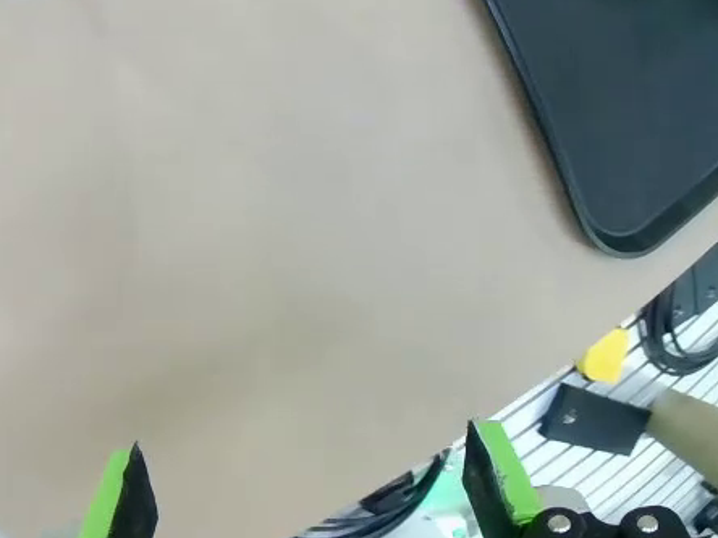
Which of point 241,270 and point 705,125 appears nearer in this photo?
point 241,270

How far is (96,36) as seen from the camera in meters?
0.27

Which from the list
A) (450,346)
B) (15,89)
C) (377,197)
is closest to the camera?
(15,89)

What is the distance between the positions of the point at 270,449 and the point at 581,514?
0.27 m

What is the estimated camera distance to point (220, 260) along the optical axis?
31.2 centimetres

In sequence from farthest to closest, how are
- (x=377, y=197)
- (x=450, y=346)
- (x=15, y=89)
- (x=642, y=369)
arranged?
(x=642, y=369), (x=450, y=346), (x=377, y=197), (x=15, y=89)

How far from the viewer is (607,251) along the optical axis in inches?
14.59

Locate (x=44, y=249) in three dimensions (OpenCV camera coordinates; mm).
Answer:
(-167, -10, 281)

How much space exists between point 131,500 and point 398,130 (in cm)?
26.0

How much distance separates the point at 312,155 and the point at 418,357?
0.14 m

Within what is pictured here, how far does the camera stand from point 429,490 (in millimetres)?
510

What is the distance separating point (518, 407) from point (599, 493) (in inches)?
7.99

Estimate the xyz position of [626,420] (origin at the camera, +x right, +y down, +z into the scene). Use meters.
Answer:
(0.307, 0.173, 0.609)

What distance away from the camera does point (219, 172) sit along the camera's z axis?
0.991 feet

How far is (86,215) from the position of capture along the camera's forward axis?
28.5 cm

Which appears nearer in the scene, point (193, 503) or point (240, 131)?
point (240, 131)

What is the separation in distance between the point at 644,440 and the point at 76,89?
2.274 feet

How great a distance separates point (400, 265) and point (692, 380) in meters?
0.53

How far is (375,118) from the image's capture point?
322 mm

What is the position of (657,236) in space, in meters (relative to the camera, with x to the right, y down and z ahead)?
(0.216, -0.022, 0.387)

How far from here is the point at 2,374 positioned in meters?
0.28

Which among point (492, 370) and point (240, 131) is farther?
point (492, 370)

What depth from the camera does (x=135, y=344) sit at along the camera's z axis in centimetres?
30.6
